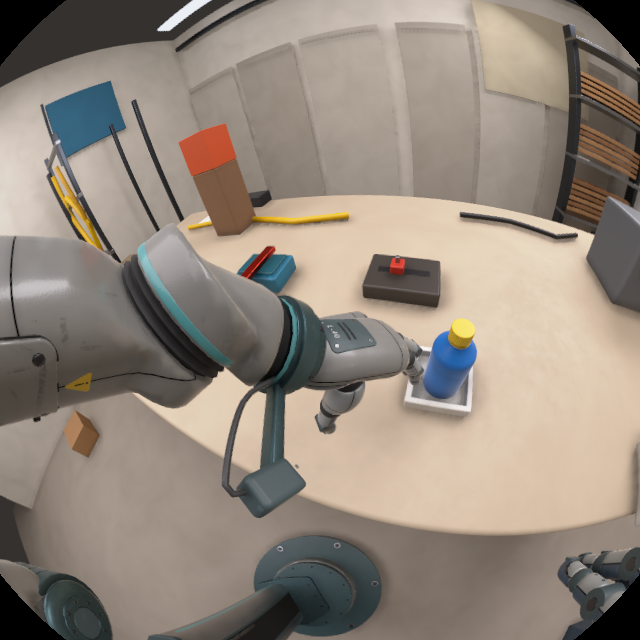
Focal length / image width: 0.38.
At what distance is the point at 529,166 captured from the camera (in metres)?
1.36

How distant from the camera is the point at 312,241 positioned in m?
0.77

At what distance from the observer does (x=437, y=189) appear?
6.570ft

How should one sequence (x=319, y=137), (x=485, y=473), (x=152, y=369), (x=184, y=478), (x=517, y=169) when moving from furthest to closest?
(x=319, y=137)
(x=517, y=169)
(x=184, y=478)
(x=485, y=473)
(x=152, y=369)

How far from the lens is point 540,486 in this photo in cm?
20.4

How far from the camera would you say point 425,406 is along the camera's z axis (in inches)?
13.32

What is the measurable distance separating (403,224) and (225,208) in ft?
2.19

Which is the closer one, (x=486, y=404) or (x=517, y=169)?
(x=486, y=404)

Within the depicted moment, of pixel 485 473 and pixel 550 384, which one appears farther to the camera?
pixel 550 384

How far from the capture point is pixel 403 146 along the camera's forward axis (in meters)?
1.85

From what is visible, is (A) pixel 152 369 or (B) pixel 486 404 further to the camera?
(B) pixel 486 404

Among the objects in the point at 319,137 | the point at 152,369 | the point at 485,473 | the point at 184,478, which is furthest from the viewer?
the point at 319,137

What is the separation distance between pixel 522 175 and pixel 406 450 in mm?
2621

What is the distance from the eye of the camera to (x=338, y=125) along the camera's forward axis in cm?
185.9

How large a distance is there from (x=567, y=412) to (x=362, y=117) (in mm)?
2520

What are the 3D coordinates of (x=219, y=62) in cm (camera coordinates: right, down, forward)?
(-112.6, -288.4, 149.0)

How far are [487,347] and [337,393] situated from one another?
37.6 cm

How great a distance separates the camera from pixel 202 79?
66.06 inches

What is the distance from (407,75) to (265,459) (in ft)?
8.40

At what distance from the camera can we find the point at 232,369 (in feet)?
0.38

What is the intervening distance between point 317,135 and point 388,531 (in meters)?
3.10

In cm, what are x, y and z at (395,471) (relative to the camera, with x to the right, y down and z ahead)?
(10.9, 21.8, 29.7)

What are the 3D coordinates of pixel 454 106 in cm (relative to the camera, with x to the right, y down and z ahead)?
(115.7, -183.6, 132.0)
